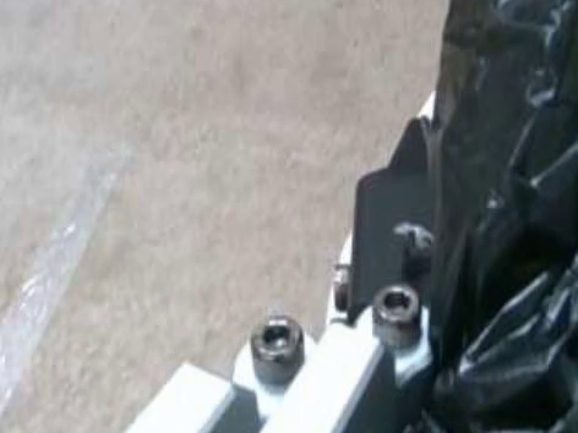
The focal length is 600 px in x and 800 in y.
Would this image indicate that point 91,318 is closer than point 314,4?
Yes

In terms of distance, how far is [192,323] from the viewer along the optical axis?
0.474 meters

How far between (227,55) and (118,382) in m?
0.275

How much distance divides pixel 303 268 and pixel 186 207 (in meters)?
0.119

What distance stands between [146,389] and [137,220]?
0.125m

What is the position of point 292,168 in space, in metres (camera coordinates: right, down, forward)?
(0.003, -0.032, 0.533)

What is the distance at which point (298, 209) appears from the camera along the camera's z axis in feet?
1.669

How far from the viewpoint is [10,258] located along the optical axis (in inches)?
21.50

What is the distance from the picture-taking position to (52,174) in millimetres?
588

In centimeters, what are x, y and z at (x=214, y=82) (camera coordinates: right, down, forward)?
(-7.4, -10.1, 60.7)

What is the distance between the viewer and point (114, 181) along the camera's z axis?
1.857ft

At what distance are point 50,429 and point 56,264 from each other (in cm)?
11.4

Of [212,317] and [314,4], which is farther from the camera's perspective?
[314,4]

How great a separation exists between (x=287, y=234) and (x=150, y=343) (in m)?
0.121

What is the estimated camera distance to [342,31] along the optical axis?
610mm

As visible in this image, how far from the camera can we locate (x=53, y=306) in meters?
0.511

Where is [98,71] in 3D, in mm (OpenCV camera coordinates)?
(-199, -115, 649)

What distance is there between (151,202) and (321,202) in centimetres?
15.2

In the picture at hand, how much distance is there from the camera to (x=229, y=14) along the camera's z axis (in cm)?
65.7

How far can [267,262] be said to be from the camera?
1.604 ft
